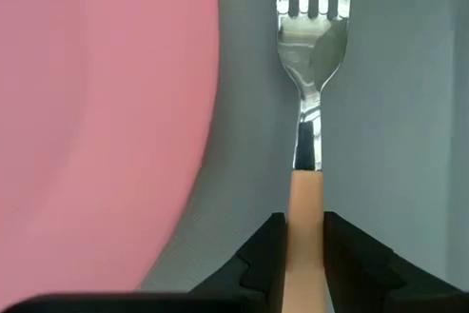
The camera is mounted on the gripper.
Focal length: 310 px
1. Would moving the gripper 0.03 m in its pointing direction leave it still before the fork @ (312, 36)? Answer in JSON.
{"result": false}
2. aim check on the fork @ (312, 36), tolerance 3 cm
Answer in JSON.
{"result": false}
